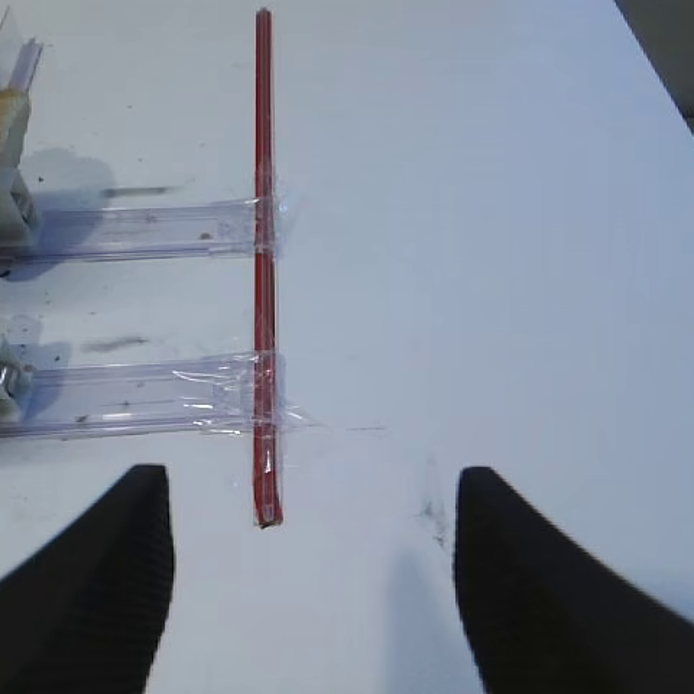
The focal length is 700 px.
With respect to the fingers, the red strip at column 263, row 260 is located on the left.
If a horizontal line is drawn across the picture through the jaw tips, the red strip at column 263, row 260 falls above it.
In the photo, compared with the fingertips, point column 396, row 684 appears lower.
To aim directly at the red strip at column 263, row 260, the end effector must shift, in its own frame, down.
